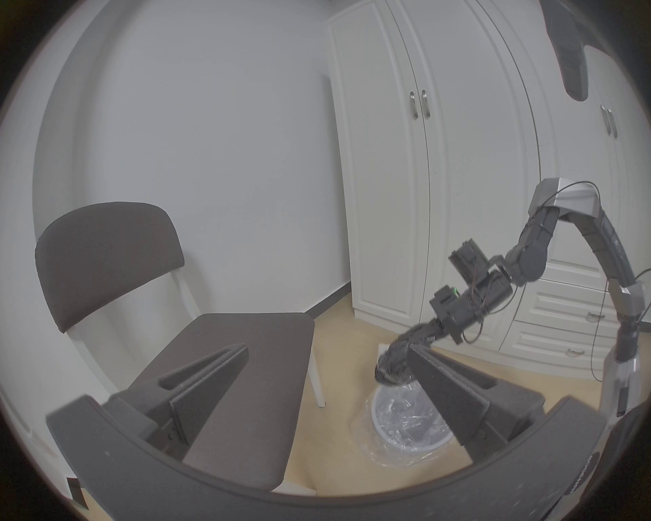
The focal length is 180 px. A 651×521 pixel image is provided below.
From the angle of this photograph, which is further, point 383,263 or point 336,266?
point 336,266

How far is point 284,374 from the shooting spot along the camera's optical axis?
264 millimetres

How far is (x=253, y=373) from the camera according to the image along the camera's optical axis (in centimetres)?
26.6

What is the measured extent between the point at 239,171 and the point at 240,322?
58.4 cm

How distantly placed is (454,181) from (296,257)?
31.11 inches

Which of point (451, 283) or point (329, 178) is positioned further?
point (329, 178)

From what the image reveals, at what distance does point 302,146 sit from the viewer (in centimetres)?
82.7

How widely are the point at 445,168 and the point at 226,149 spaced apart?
828 mm

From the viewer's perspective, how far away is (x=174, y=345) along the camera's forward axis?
0.323m

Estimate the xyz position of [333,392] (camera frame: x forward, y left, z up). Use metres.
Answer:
(0.607, -0.032, -0.534)

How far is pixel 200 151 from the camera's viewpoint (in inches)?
19.41

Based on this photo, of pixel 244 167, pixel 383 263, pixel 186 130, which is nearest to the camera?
pixel 186 130

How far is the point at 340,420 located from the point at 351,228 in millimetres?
829

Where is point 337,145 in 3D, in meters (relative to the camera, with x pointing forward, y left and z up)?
(1.021, -0.079, 0.764)

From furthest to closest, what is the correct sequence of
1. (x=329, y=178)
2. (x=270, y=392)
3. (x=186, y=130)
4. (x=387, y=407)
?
(x=329, y=178) → (x=186, y=130) → (x=387, y=407) → (x=270, y=392)

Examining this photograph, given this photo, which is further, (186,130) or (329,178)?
(329,178)

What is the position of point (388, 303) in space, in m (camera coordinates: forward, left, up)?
(0.857, -0.321, -0.213)

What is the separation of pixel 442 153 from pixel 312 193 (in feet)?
2.187

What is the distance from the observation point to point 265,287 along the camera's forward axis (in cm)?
81.1

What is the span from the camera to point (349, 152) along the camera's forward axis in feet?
2.380

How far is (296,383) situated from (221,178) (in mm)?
715

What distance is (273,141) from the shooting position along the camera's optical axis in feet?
2.302

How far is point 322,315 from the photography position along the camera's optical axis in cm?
113.6
